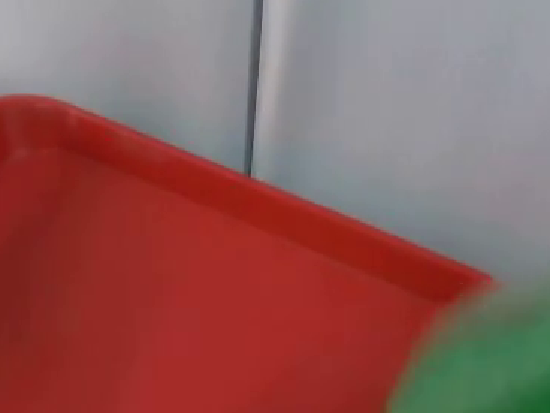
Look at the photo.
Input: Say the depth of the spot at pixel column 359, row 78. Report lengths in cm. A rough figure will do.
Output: 28
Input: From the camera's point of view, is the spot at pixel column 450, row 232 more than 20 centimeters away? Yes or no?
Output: Yes.
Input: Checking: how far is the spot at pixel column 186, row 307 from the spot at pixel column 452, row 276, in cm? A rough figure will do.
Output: 9
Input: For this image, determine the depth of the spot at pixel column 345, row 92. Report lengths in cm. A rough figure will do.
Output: 28
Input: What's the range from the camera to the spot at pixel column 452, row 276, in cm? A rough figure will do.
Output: 31
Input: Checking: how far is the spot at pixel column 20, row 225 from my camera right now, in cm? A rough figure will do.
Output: 31
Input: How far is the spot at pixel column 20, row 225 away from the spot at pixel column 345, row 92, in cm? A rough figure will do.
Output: 12
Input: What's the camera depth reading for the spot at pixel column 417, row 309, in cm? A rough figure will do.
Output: 31
